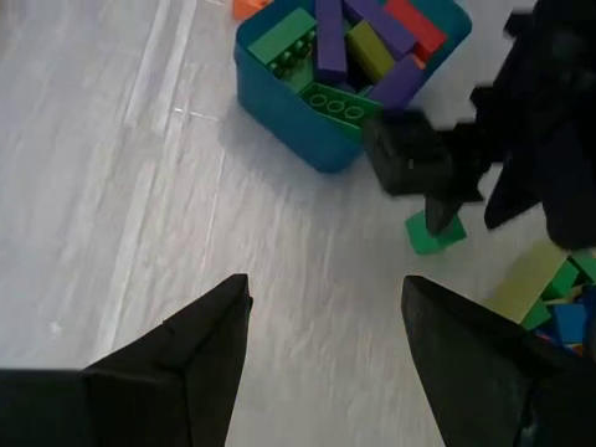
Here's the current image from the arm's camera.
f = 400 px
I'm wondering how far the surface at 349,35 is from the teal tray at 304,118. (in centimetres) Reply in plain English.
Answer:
My estimate is 10.5 cm.
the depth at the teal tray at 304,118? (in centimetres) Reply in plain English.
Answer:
Close to 29.5 cm.
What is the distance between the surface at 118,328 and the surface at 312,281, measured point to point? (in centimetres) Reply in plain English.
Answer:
It's about 14.2 cm.
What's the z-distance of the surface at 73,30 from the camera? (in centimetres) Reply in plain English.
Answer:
Somewhere near 32.5 cm.
